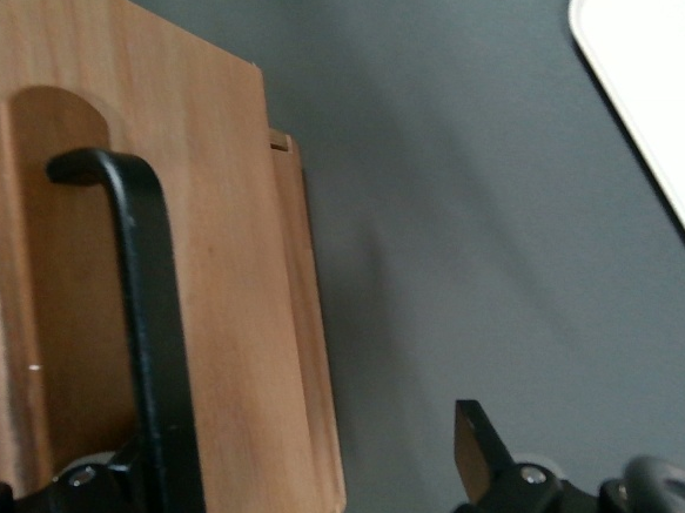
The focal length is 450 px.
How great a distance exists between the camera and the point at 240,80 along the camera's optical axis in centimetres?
22.1

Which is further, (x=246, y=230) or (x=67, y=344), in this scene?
(x=246, y=230)

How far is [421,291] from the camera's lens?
0.36 m

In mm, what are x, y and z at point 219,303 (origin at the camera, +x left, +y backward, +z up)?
(50, -186, -19)

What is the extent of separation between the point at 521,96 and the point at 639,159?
8.8 centimetres

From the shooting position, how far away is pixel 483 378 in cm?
34.2

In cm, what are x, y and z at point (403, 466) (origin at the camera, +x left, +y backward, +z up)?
(-5.1, -37.9, -17.6)

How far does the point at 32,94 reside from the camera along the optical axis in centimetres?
13.7

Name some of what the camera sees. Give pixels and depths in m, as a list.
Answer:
- black bar (153, 324): 0.116 m

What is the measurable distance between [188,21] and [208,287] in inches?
15.45

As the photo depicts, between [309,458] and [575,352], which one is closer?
[309,458]

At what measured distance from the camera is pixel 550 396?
32.1 cm

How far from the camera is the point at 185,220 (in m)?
0.18

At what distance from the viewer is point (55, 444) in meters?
0.12

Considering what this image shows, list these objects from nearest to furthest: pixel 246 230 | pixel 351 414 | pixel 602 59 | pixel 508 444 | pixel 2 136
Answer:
pixel 2 136, pixel 246 230, pixel 602 59, pixel 508 444, pixel 351 414

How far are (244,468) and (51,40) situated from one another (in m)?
0.17

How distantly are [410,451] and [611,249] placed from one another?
220 mm

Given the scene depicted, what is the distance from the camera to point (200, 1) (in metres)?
0.45
